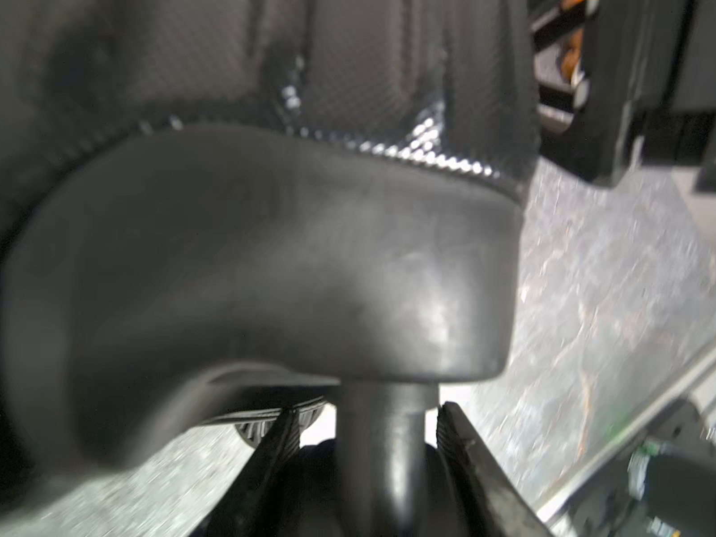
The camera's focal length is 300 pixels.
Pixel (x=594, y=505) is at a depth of 0.27 meters.
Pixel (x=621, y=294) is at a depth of 0.33 meters.
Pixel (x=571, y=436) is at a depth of 0.29 meters.
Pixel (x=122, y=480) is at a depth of 0.20 meters.
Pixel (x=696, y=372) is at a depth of 0.34 meters.
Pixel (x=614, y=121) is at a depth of 0.08 meters.
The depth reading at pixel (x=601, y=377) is 0.31 meters.
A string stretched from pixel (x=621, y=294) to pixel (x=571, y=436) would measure 0.16 meters.
